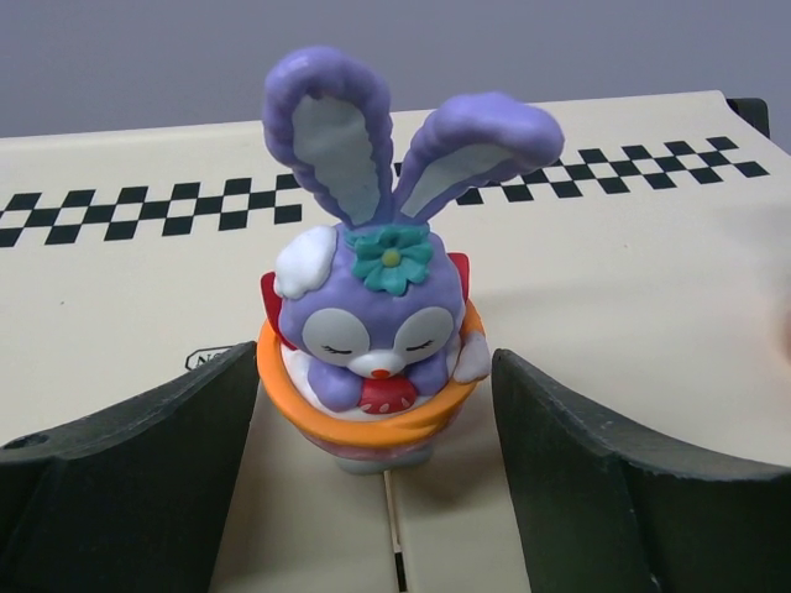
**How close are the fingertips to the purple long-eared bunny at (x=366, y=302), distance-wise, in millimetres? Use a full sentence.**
Distance from the claw tips to the purple long-eared bunny at (x=366, y=302) is estimated at 67 mm.

